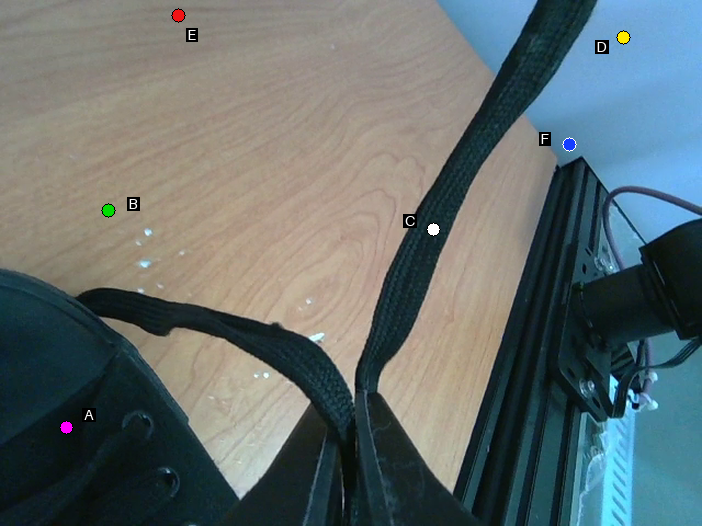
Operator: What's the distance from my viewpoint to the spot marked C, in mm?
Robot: 88
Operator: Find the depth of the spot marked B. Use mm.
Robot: 184
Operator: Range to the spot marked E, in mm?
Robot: 256
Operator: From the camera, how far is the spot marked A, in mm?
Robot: 110
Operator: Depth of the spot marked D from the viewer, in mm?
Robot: 519
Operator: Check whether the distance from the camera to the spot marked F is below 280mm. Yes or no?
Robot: no
